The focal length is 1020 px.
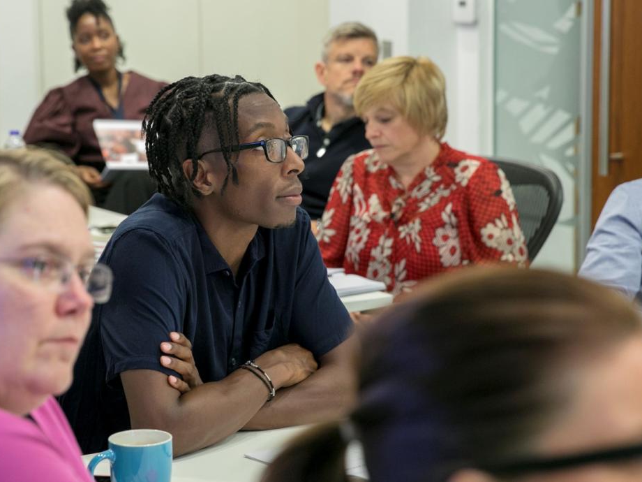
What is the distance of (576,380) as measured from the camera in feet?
1.96

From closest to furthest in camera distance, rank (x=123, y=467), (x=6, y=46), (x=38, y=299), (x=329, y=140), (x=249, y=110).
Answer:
(x=38, y=299), (x=123, y=467), (x=249, y=110), (x=329, y=140), (x=6, y=46)

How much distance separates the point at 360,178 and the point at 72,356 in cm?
225

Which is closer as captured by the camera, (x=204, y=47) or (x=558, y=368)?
(x=558, y=368)

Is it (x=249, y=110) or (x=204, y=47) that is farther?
(x=204, y=47)

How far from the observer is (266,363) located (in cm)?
184

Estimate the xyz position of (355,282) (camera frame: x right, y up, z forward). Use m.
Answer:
(0.09, -0.11, 2.71)

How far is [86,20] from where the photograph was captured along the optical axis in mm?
5093

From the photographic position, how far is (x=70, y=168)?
3.75ft

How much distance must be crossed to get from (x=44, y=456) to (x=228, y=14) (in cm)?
546

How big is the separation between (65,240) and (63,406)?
853 mm

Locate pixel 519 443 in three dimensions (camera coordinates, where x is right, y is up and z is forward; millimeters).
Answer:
(113, -115, 586)

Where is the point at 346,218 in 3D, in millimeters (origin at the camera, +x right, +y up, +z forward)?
(80, 69, 3213)

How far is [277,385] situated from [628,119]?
3339 millimetres

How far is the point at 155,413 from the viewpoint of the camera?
5.36ft

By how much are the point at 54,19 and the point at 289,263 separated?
424 cm

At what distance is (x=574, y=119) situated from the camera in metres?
4.92

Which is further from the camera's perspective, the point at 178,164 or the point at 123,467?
the point at 178,164

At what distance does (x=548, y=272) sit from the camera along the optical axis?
2.12 feet

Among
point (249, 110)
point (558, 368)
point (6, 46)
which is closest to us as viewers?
point (558, 368)

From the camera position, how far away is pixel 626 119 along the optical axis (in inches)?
184

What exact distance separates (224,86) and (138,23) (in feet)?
13.9

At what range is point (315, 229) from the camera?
3189mm
